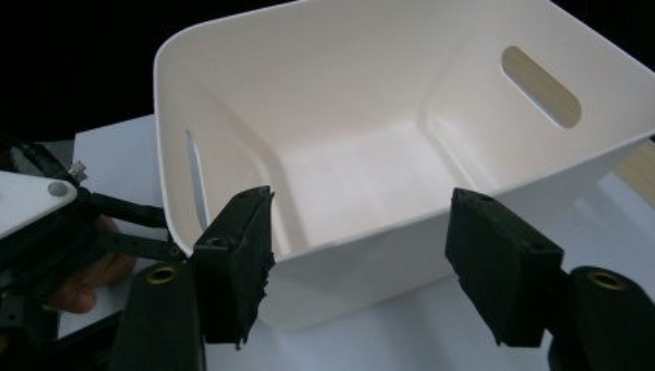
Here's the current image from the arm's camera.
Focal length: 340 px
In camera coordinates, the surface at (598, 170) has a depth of 17.3 cm.
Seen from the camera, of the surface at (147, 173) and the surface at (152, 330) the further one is the surface at (147, 173).
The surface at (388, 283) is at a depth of 20.4 cm.
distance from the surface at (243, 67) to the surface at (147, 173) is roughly 16.3 cm
